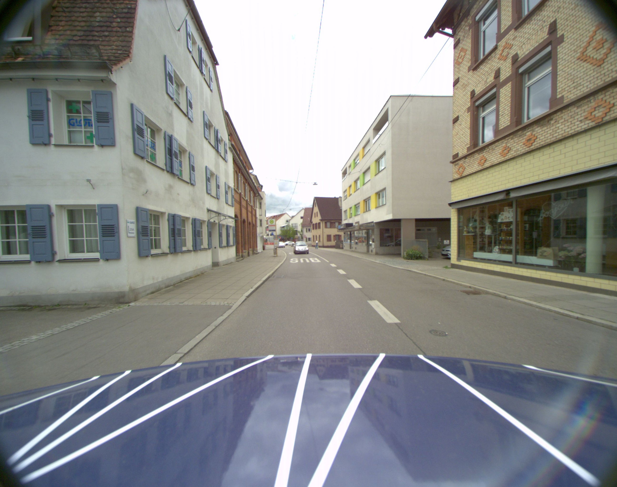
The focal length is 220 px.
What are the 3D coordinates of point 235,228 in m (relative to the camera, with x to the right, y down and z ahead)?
(-6.08, -1.38, 17.66)

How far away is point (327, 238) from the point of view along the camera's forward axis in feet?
147

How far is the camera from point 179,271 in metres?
7.84

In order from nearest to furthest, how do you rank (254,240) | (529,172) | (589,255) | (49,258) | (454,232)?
1. (49,258)
2. (589,255)
3. (529,172)
4. (454,232)
5. (254,240)

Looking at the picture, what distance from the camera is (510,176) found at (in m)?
7.11

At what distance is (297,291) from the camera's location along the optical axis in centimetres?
732

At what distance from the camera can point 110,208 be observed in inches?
204

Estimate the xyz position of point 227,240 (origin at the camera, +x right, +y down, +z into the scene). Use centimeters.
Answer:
(-508, -34, 1344)

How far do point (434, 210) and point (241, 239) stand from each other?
15.9m

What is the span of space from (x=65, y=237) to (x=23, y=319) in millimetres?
1940

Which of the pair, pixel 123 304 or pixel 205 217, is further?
pixel 205 217

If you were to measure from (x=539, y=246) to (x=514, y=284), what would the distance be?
13.7 feet

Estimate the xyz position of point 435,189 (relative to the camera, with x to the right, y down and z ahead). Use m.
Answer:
(9.80, -4.41, 16.80)

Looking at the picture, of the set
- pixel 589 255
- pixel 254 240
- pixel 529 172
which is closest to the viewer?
pixel 589 255

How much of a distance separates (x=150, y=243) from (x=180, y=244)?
4.74ft

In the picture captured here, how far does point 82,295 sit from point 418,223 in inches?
896

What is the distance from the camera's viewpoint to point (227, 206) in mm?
13825

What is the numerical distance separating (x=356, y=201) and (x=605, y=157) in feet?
73.8

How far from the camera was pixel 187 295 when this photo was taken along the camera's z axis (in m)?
6.65

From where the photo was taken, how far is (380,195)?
799 inches

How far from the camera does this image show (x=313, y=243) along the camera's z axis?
170ft

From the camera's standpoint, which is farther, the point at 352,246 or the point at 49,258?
the point at 352,246

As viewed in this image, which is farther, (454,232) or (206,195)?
(206,195)
